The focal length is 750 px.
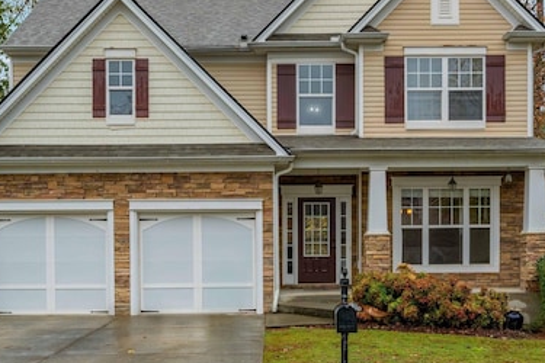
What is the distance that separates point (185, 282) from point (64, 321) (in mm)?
2404

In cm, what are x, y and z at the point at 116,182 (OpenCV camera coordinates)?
(-309, 1, 1497)

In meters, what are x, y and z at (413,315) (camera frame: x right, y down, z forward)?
(2.48, 2.37, 13.26)

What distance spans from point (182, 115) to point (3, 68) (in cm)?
1759

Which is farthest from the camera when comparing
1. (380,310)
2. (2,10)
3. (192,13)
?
(2,10)

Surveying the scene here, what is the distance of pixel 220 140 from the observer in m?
15.1

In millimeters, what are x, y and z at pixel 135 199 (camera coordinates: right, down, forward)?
(-2705, 359, 14935)

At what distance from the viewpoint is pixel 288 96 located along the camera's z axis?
17.5m

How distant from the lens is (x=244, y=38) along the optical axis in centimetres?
1790

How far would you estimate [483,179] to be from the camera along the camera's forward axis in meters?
17.2

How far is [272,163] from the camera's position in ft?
48.6

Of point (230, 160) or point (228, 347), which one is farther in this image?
point (230, 160)

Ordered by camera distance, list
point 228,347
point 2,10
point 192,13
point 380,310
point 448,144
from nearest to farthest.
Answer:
point 228,347 → point 380,310 → point 448,144 → point 192,13 → point 2,10

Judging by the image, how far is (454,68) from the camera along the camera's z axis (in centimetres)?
1677

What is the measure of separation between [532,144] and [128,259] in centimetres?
881

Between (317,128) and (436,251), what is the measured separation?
3.94m

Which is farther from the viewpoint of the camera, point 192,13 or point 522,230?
point 192,13

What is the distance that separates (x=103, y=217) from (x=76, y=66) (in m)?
3.11

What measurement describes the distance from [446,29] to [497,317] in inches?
265

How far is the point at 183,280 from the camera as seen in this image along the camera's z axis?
49.3ft

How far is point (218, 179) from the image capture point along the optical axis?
589 inches

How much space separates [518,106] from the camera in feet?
54.9
